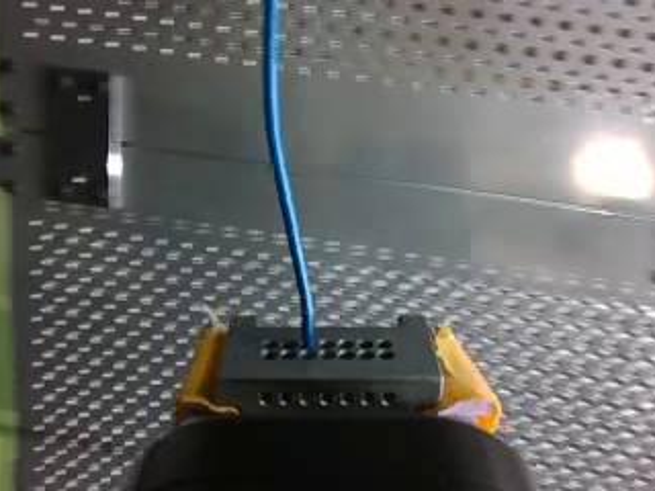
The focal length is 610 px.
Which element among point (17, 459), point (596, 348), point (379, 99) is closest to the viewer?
point (379, 99)

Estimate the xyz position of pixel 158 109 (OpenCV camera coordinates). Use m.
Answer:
(-0.124, -0.099, 0.453)

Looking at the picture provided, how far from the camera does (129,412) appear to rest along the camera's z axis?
0.513 m

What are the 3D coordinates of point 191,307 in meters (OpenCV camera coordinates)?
(-0.108, 0.050, 0.488)

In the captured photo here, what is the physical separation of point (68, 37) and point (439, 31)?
0.858ft

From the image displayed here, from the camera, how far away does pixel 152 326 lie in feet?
1.622

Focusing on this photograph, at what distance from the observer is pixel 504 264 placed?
18.28 inches

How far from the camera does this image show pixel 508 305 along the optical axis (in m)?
0.473

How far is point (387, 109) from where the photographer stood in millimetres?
443

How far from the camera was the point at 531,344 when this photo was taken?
0.477 meters

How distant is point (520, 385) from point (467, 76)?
0.240 metres

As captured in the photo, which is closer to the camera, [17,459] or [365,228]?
[365,228]

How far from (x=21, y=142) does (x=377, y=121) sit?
0.875ft

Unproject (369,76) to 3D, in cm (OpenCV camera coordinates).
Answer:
(2.9, -11.9, 43.9)

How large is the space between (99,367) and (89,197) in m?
0.143

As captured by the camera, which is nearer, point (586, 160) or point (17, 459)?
point (586, 160)

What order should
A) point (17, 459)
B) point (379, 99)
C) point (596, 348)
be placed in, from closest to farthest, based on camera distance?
point (379, 99)
point (596, 348)
point (17, 459)

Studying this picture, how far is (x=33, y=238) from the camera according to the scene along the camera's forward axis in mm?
482

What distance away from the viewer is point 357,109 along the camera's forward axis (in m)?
0.444

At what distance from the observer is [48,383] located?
20.14 inches

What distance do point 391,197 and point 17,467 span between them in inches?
15.79

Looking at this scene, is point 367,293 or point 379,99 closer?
point 379,99

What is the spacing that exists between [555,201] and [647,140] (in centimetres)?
7.3
